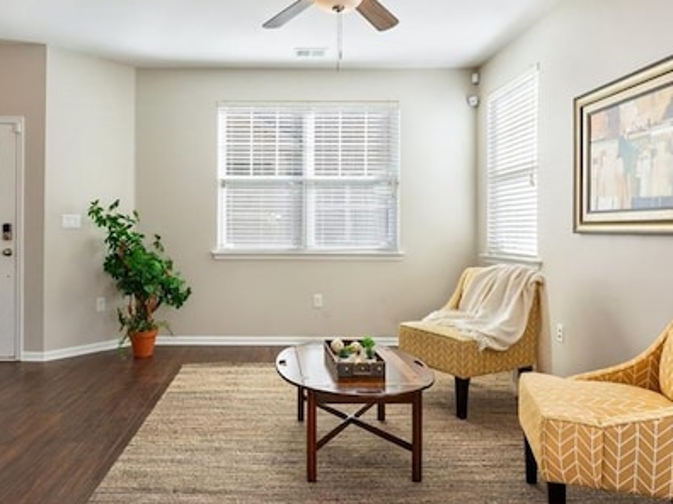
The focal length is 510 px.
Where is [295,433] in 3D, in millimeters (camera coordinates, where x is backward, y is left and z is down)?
(-2975, 248, 1018)

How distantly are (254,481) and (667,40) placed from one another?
2942mm

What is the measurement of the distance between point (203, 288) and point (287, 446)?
8.10 ft

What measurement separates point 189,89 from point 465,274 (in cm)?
306

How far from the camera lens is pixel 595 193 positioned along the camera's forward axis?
3367 mm

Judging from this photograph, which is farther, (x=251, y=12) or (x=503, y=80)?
(x=503, y=80)

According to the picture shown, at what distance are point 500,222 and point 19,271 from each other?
13.9 ft

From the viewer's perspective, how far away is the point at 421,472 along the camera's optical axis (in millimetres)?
2575

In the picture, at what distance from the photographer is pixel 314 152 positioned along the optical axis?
5.06 metres

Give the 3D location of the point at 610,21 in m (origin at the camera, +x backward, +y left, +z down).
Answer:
(-3.17, -1.57, -1.36)

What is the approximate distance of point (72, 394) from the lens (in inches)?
135

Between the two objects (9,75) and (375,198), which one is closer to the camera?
(9,75)

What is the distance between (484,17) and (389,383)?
9.32 feet

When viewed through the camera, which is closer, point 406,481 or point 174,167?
point 406,481

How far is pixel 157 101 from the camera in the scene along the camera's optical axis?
15.6ft

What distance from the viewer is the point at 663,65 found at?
275 centimetres

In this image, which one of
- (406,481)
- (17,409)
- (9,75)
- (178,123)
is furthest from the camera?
(178,123)

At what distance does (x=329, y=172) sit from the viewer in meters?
5.10

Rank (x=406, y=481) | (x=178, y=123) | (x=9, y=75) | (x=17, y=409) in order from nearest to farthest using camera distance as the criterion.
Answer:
1. (x=406, y=481)
2. (x=17, y=409)
3. (x=9, y=75)
4. (x=178, y=123)

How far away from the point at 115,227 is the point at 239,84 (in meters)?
1.83

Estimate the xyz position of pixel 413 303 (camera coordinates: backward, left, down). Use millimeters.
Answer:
(-5210, -712, 491)

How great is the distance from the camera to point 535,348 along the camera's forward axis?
369cm

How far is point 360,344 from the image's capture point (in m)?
2.75
